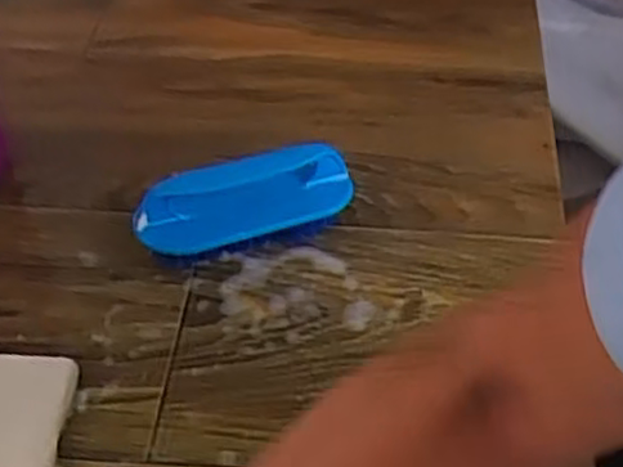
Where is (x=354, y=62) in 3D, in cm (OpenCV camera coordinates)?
(3.4, -13.1, 67.8)

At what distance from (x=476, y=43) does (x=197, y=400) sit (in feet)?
1.303

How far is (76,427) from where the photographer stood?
17.16 inches

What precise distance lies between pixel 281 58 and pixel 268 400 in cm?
32.0

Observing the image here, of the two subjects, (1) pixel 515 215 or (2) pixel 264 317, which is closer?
(2) pixel 264 317

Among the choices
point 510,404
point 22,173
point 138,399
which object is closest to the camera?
point 510,404

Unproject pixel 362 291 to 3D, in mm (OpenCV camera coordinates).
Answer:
(30, 34, 502)

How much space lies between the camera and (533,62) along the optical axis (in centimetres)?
68.4

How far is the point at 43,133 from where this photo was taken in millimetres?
607

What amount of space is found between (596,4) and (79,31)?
2.255ft

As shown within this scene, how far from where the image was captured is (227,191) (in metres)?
0.506

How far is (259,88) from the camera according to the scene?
65.2 cm

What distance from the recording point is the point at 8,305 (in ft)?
1.621

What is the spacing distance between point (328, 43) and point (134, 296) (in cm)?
29.5

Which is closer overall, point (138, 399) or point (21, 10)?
point (138, 399)

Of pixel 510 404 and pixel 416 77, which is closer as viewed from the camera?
pixel 510 404

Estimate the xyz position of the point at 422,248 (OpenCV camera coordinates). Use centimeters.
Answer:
(6.8, 0.9, 52.7)

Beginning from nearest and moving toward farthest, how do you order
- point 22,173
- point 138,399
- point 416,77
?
point 138,399, point 22,173, point 416,77

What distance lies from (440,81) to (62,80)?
28.0 cm

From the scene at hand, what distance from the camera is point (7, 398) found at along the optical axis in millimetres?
433

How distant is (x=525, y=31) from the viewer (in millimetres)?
716

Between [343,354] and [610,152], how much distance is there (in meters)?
0.786

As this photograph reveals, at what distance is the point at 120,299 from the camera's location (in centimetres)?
49.7
